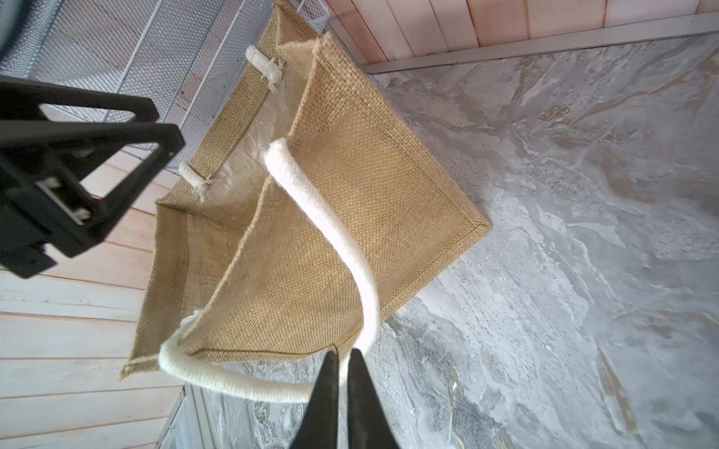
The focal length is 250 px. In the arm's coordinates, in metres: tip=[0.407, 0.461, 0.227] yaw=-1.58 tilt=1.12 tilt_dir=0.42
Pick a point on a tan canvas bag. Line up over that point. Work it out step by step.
Tan canvas bag: at (248, 265)
Where the gripper would land: (492, 367)
Offset right in the picture ≈ -0.077 m
Offset up in the picture ≈ 0.052 m
Picture right, in the arm's axes = (cos(yaw), sin(yaw)) = (cos(-1.58), sin(-1.58)) = (-0.009, -1.000)
Picture up, in the arm's axes = (-sin(yaw), cos(yaw)) = (1.000, -0.009)
Move = offset right * picture right + offset up * picture up = -0.077 * (-0.009, -1.000) + 0.052 * (1.000, -0.009) = (0.053, 0.077) m
Target = tip + move = (0.407, 0.461) + (0.053, 0.077) = (0.460, 0.538) m
Length of the move = sqrt(0.053^2 + 0.077^2) = 0.093 m
Already lined up (within 0.02 m)? 0.093 >= 0.02, so no
